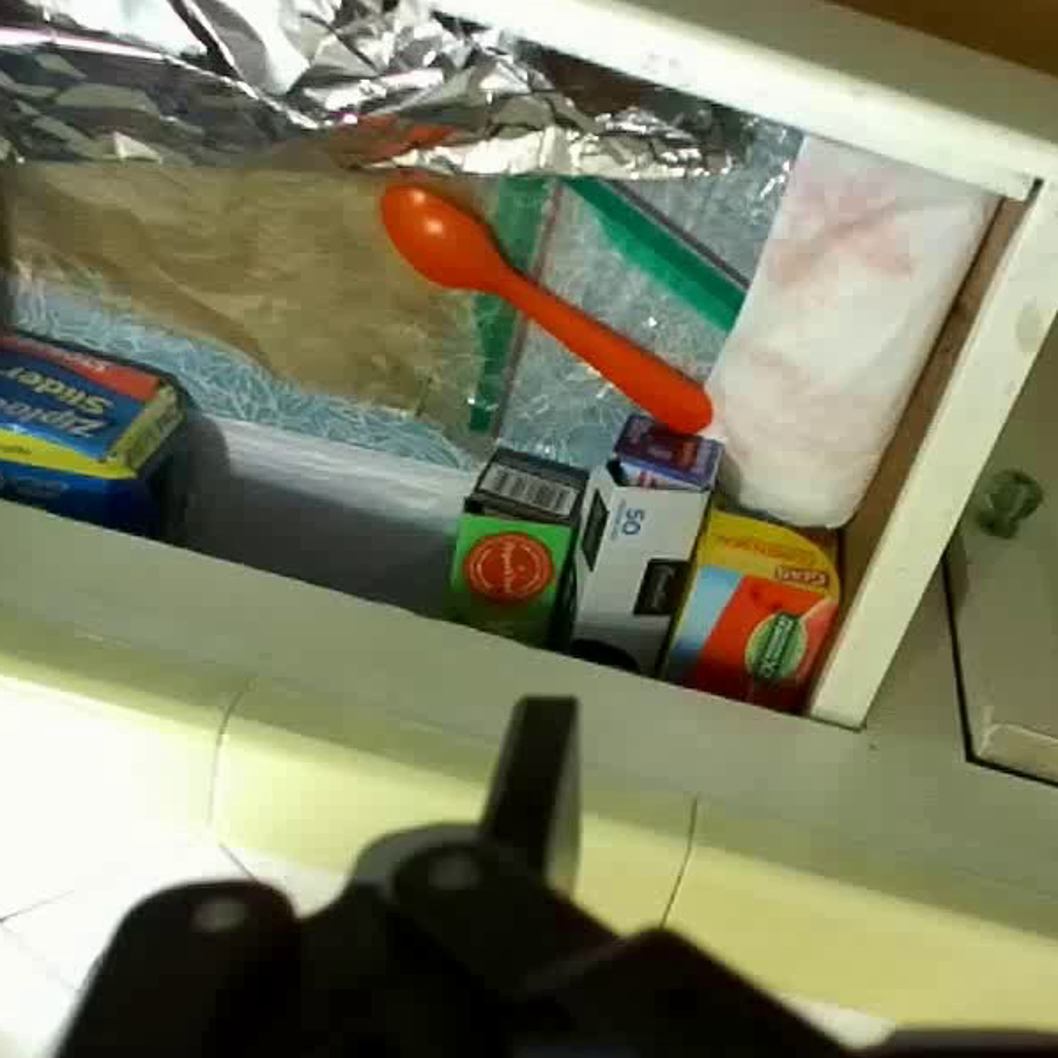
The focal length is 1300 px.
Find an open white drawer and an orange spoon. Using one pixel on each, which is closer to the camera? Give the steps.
Open white drawer: at (758, 43), depth ~ 38.5 cm
Orange spoon: at (581, 331), depth ~ 53.0 cm
Comparison: 38.5 < 53.0
Closer to the camera: open white drawer
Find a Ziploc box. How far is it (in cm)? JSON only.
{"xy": [23, 420], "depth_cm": 51.6}
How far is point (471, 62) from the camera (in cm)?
44.7
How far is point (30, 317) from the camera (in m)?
0.559
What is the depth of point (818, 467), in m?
0.530
